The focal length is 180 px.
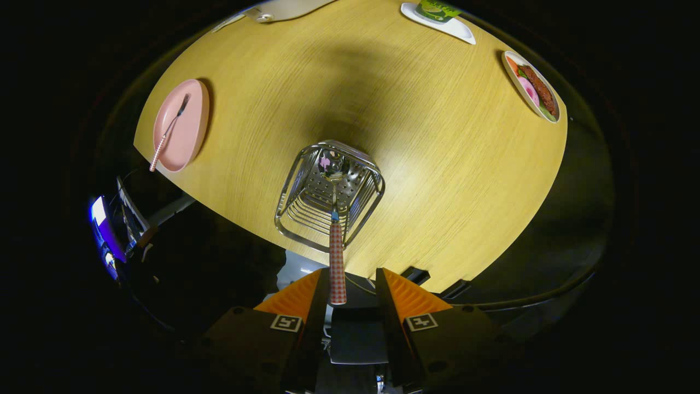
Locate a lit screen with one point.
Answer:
[103,229]

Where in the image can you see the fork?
(165, 134)

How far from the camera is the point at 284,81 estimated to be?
17.4 centimetres

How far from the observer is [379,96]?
7.19 inches

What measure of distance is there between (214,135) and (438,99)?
34.5 centimetres

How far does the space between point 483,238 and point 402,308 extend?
30.2cm

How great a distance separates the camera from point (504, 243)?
0.289m

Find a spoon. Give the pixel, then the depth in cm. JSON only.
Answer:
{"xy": [337, 256], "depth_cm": 14.4}

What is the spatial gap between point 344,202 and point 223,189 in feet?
0.717

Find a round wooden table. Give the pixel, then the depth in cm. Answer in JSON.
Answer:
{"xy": [437, 164], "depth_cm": 22.1}

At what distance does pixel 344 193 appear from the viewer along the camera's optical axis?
0.236 metres

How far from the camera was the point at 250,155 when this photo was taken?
0.225 m

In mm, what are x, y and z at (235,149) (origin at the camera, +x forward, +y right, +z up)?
(220, -182, 97)

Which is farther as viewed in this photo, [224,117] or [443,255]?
[443,255]

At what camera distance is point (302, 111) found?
0.641 feet

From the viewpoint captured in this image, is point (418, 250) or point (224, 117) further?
point (418, 250)

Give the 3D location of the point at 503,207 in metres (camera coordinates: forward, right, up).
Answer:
(0.246, 0.274, -0.007)

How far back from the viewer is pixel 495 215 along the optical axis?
0.839ft

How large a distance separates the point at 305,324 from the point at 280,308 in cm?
2.2

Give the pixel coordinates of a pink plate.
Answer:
(192,128)

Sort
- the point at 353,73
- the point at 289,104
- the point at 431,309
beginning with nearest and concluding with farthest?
the point at 431,309, the point at 353,73, the point at 289,104

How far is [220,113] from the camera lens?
190 millimetres

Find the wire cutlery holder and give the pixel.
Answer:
[290, 227]
